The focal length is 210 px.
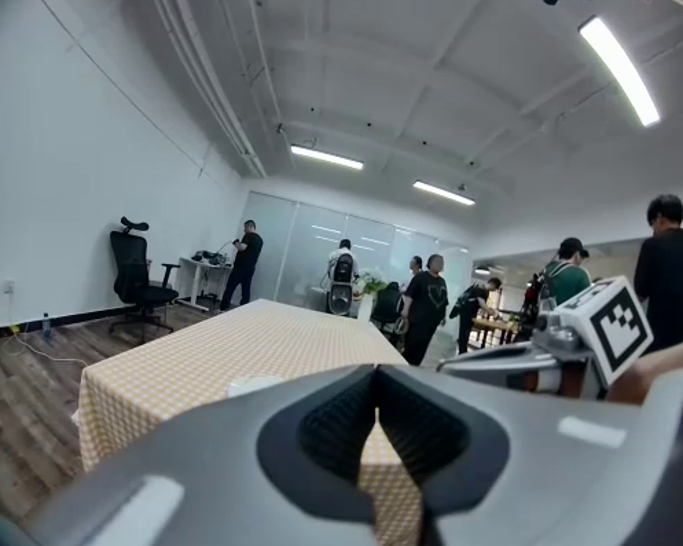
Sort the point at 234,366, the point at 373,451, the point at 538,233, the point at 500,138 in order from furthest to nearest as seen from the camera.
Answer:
the point at 538,233
the point at 500,138
the point at 234,366
the point at 373,451

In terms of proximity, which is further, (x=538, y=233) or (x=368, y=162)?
(x=368, y=162)

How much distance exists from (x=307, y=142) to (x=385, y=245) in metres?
2.728

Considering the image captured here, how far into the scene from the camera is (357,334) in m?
1.080

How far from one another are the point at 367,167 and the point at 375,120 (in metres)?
1.289

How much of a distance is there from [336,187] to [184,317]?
11.755 feet

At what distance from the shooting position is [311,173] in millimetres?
4208

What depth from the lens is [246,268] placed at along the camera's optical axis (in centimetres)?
325.7

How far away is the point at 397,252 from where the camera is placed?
431.9 cm

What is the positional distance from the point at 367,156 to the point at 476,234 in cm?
328.4

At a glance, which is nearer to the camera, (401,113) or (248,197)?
(401,113)

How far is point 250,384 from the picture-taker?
423 mm

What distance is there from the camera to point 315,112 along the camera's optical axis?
10.181 feet

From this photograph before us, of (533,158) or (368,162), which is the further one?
(368,162)

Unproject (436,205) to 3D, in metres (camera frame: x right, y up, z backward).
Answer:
(2.221, 1.594, -4.414)

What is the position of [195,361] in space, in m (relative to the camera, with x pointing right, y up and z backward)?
(-0.362, -0.218, -0.451)

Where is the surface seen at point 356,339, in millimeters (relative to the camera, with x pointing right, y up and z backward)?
(70, -326, -1001)

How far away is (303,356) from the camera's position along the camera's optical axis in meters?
0.668

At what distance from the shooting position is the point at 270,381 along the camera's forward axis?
1.498 feet

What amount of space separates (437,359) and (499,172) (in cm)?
388.3

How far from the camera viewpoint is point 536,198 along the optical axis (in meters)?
2.792

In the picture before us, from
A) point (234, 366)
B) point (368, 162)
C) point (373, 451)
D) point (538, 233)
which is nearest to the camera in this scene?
point (373, 451)

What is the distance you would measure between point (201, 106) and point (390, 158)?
3.459 meters
